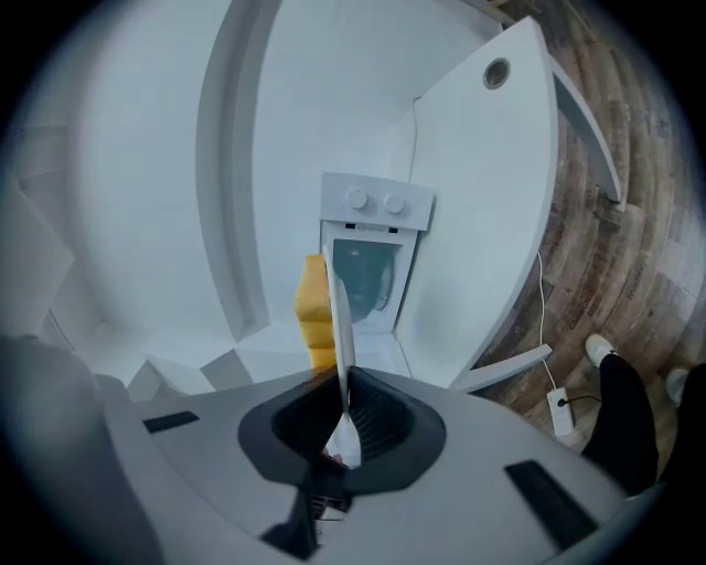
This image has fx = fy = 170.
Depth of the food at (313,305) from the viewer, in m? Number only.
0.098

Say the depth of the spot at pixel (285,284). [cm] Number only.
77.9

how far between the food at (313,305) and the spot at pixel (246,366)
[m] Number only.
1.009

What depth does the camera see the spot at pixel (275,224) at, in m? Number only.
0.644

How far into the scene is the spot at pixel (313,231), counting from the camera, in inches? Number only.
26.6

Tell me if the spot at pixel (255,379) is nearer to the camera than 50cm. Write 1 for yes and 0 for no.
0

